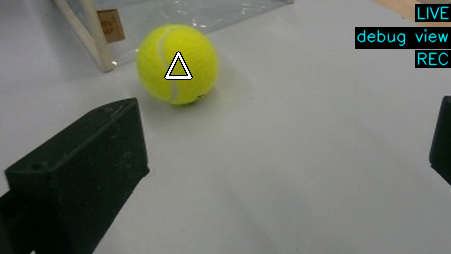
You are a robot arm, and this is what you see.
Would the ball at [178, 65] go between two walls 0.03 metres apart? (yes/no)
no
